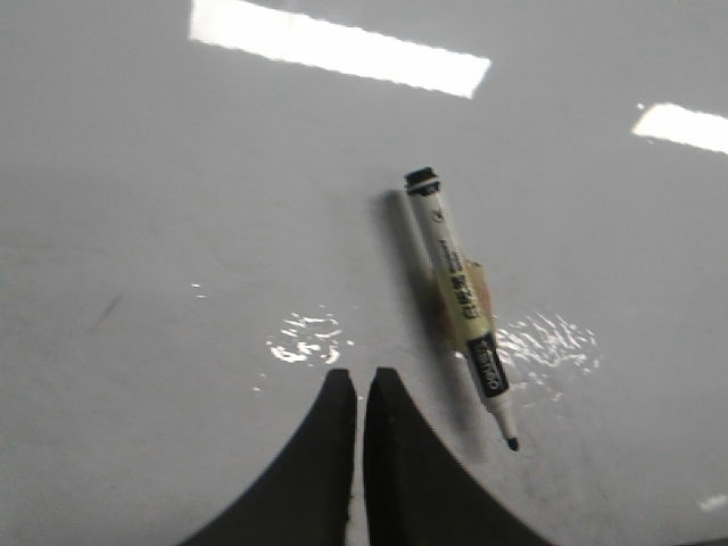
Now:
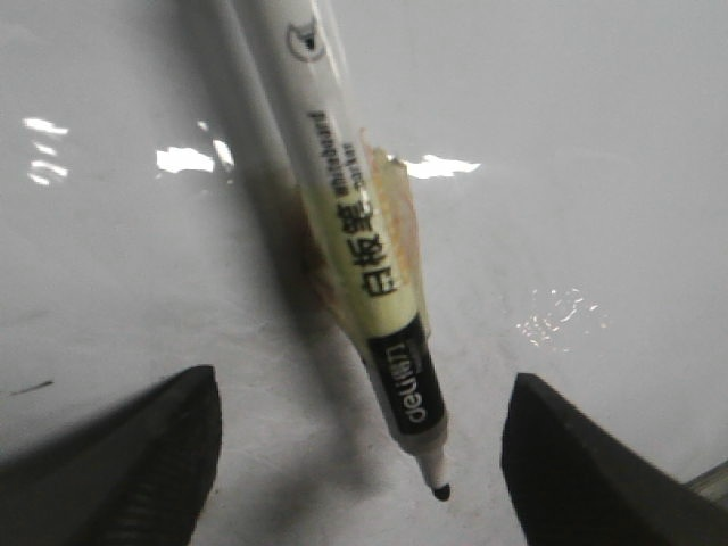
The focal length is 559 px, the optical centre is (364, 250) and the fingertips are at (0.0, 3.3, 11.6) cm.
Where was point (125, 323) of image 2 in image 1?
[360, 333]
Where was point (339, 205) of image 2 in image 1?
[451, 276]
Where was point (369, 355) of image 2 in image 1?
[467, 351]
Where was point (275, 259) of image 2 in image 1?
[422, 312]
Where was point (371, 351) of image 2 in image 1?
[468, 348]
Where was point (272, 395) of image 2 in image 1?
[421, 383]
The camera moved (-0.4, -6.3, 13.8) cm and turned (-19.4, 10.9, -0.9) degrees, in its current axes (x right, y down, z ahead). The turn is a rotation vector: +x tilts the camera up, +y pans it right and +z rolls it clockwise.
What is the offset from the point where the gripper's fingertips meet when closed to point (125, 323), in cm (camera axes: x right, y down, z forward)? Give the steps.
In image 1: (360, 333)
Lens distortion: small
With the camera's turn undone = (360, 333) rotated by (19.4, -10.9, 0.9) degrees = (251, 140)
Shift in y = 140 - 323 = -183 px
Pixels from centre = 140 - 250 = -110 px
Depth = (focal length * move down - pixels from centre * move ahead) / shift = (559 * (-6.3) - (-110) * 13.8) / (-183) = (-3521.7 - (-1518)) / (-183) = -2003.7 / (-183) = 10.9 cm
Right of the camera = (x - centre x) * depth / focal length = (125 - 364) * 10.9 / 559 = -4.7 cm
Down from the camera = (y - centre y) * depth / focal length = (323 - 250) * 10.9 / 559 = 1.4 cm
From the fingertips = (right, down, depth) - fingertips = (-4.7, 1.4, 10.9) - (0.0, 3.3, 11.6) = (-4.7, -1.9, -0.7) cm
Would the fingertips close on that exact spot? no
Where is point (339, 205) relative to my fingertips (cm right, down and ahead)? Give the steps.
In image 1: (451, 276)
Lens distortion: small
With the camera's turn undone = (451, 276) rotated by (19.4, -10.9, 0.9) degrees = (345, 83)
Shift in y = 83 - 205 = -122 px
Pixels from centre = 83 - 250 = -167 px
Depth = (focal length * move down - pixels from centre * move ahead) / shift = (559 * (-6.3) - (-167) * 13.8) / (-122) = (-3521.7 - (-2304.6)) / (-122) = -1217.1 / (-122) = 10.0 cm
Right of the camera = (x - centre x) * depth / focal length = (339 - 364) * 10.0 / 559 = -0.4 cm
Down from the camera = (y - centre y) * depth / focal length = (205 - 250) * 10.0 / 559 = -0.8 cm
From the fingertips = (right, down, depth) - fingertips = (-0.4, -0.8, 10.0) - (0.0, 3.3, 11.6) = (-0.4, -4.1, -1.6) cm
Would the fingertips close on that exact spot? no
